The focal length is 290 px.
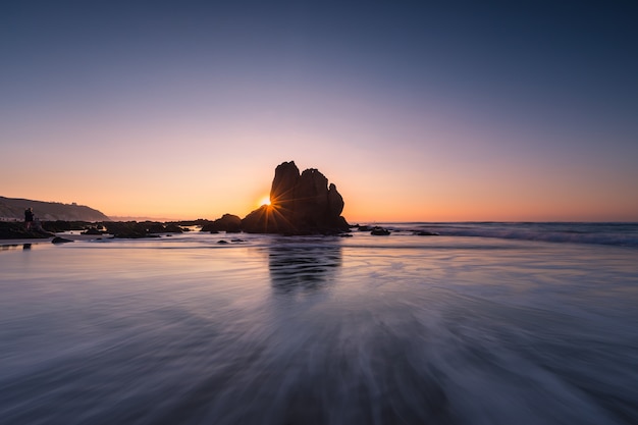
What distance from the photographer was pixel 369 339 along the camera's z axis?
4621 millimetres

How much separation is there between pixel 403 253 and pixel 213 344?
57.5 ft

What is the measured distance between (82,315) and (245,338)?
3.66 metres

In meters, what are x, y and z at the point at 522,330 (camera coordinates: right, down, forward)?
(3.58, 2.08, 5.07)

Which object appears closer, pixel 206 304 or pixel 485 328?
pixel 485 328

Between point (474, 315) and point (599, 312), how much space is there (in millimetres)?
2866

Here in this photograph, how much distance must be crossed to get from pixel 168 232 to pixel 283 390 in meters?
48.8

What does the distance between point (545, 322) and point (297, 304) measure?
504 centimetres

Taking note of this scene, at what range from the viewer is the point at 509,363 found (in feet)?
12.6

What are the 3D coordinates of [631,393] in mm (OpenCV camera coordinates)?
(3427, 1990, 3158)

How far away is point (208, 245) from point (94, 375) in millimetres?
23889

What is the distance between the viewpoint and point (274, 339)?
15.3 feet

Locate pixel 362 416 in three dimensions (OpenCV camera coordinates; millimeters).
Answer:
(398, 1874, 2646)

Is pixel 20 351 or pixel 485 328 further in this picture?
pixel 485 328

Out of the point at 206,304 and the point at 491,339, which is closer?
the point at 491,339

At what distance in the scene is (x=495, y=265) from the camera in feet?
44.1

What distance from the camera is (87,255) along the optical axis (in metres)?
16.2

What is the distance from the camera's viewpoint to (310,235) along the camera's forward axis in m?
43.7

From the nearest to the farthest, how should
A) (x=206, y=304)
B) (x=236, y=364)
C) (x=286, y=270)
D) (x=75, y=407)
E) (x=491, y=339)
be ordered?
(x=75, y=407) < (x=236, y=364) < (x=491, y=339) < (x=206, y=304) < (x=286, y=270)

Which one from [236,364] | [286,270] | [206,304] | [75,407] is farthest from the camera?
[286,270]

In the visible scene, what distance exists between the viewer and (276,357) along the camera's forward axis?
4.00 meters

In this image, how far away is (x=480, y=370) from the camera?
3.65m

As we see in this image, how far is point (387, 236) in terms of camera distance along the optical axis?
142 feet
